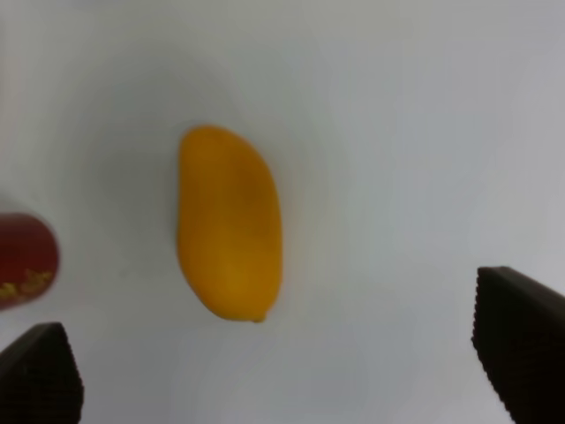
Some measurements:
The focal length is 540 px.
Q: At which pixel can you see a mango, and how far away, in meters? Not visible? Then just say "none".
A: (229, 222), 0.318 m
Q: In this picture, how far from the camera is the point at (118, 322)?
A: Relative to the camera, the point at (118, 322) sits at a depth of 0.368 m.
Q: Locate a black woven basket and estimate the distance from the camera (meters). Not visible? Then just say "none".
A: none
